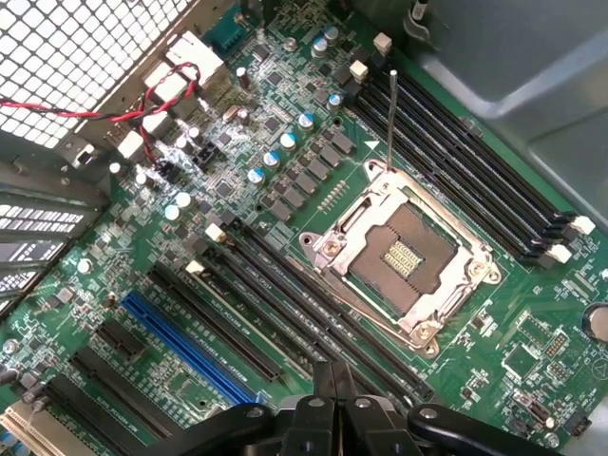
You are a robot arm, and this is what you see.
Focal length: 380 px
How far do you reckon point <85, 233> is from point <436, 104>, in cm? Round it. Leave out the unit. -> 21
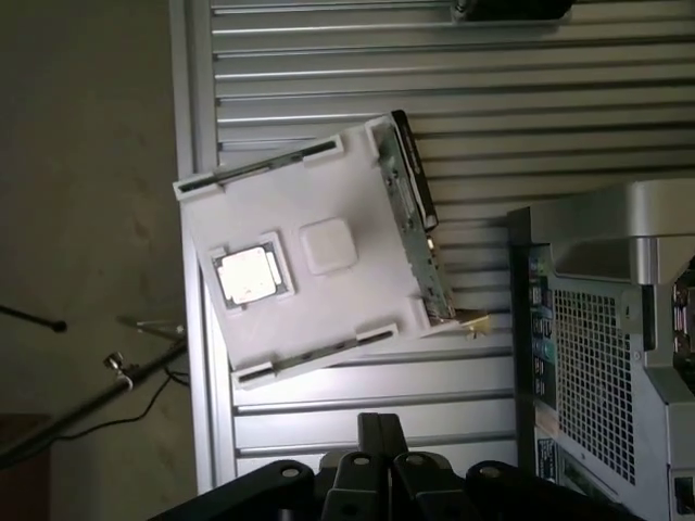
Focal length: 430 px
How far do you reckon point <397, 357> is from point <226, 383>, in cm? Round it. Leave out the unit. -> 16
